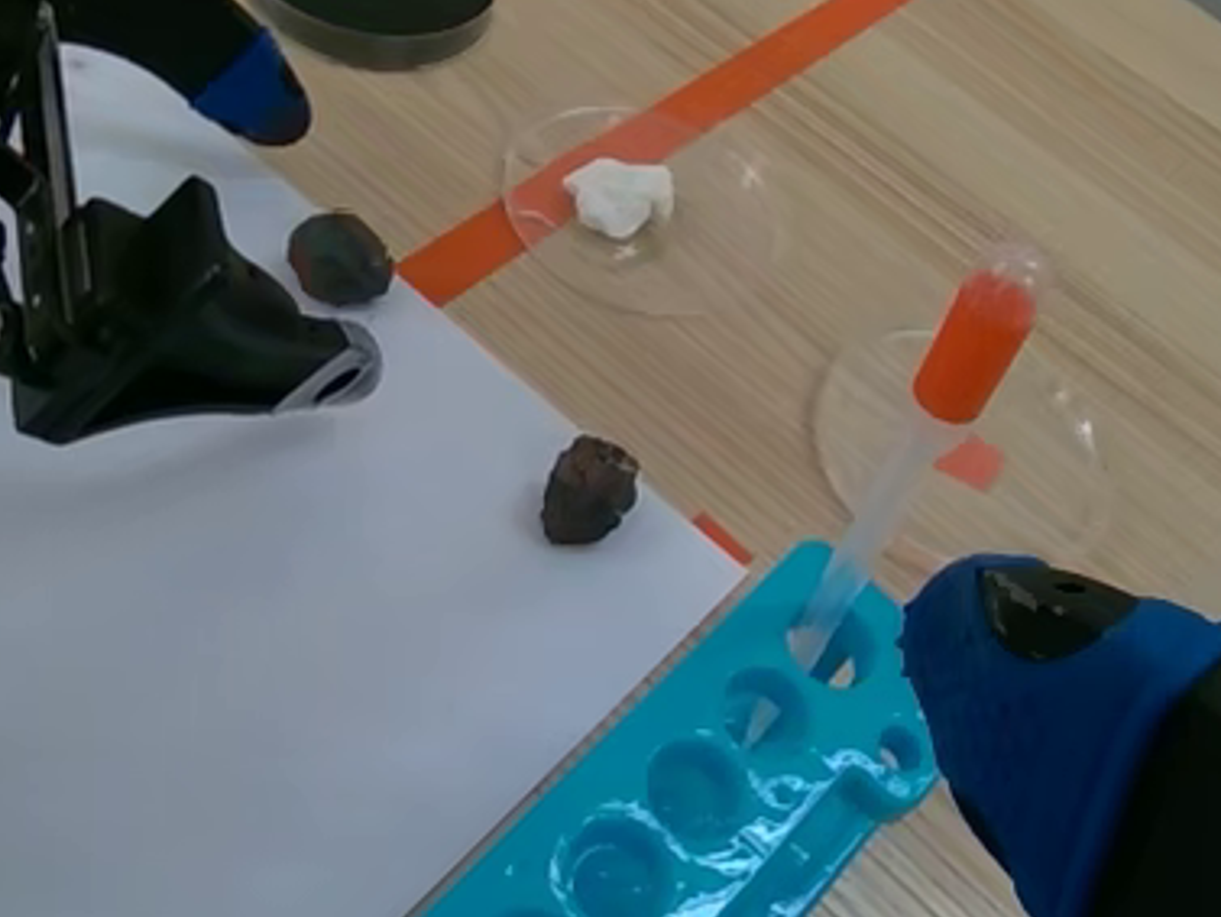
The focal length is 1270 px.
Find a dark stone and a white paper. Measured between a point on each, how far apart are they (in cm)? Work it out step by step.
Dark stone: pixel (591, 490), depth ≈ 32.2 cm
White paper: pixel (296, 646), depth ≈ 30.4 cm
Offset in the image plane ≈ 8.1 cm
Depth offset = 32.2 − 30.4 = 1.8 cm
Straight-line distance = √(offset in the image plane² + depth offset²) = √(8.1² + 1.8²) = 8.3 cm
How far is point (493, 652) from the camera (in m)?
0.314
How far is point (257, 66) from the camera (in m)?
0.343
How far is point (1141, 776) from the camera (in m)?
0.094
